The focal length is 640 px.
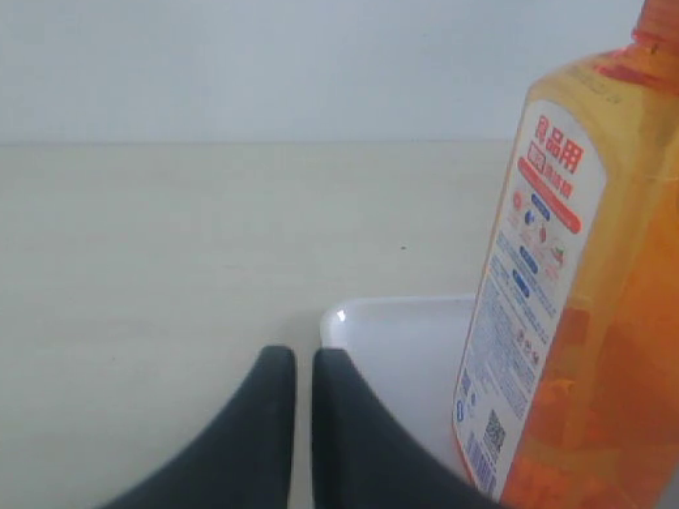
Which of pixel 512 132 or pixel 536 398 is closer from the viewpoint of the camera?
pixel 536 398

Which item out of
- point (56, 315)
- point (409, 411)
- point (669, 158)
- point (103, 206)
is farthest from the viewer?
point (103, 206)

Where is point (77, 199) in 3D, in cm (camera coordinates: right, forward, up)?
(-23.0, 55.9, 4.9)

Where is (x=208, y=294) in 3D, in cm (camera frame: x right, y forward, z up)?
(-9.2, 44.9, -2.8)

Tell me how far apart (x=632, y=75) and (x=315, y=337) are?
25.7 centimetres

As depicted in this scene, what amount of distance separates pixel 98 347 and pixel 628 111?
1.066ft

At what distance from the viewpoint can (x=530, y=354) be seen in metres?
0.262

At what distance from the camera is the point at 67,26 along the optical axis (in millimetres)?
579

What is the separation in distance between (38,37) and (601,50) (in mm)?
549

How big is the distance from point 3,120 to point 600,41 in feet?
1.970

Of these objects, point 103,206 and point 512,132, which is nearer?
point 103,206

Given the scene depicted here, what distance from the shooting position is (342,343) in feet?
1.343

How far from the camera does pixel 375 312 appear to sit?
1.433 feet

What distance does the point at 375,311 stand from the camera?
0.438 meters

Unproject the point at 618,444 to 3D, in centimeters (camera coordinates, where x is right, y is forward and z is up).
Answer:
(11.1, 26.5, -7.6)

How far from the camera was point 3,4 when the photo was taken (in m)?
0.560

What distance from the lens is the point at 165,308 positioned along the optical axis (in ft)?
1.424

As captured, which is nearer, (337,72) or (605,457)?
(605,457)

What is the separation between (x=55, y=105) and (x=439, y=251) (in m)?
0.400

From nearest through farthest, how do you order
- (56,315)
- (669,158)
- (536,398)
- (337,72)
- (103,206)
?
1. (669,158)
2. (536,398)
3. (56,315)
4. (103,206)
5. (337,72)

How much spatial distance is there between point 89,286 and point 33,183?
186mm

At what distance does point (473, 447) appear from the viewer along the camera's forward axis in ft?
1.067

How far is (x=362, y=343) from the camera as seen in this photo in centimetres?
41.2
